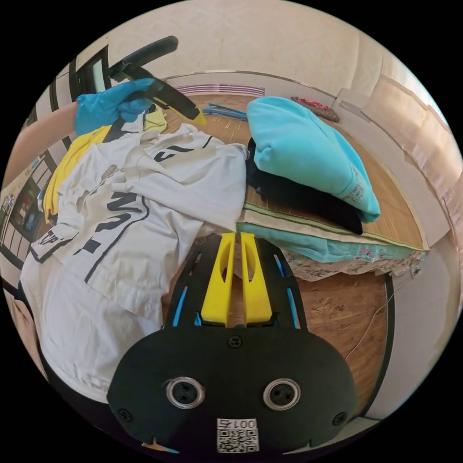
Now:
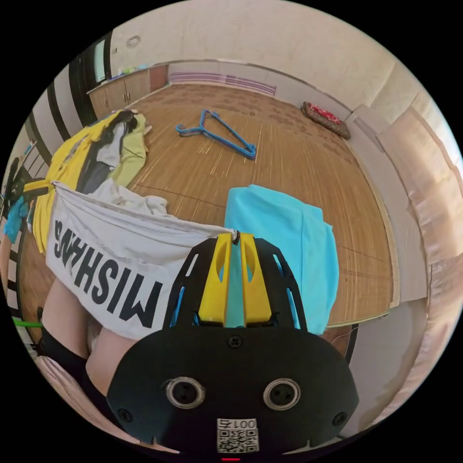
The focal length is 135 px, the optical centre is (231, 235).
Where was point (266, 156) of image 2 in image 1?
hidden
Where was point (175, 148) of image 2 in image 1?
[191, 121]
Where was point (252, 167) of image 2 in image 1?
hidden
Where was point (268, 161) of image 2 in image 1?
hidden
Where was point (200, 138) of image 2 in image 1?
[210, 116]
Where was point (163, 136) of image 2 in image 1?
[178, 118]
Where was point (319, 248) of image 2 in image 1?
[330, 133]
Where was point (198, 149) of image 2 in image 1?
[211, 120]
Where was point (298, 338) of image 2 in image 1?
on the gripper
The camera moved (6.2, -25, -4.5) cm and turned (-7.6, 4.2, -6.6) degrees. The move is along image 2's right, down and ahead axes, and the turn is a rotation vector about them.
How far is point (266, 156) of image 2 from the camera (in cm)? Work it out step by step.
Same point in image 1: hidden, so can't triangulate
Estimated depth ≈ 47.7 cm
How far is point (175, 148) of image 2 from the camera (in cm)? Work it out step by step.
Same point in image 1: (191, 121)
Lens distortion: too large to triangulate
Estimated depth ≈ 41.2 cm
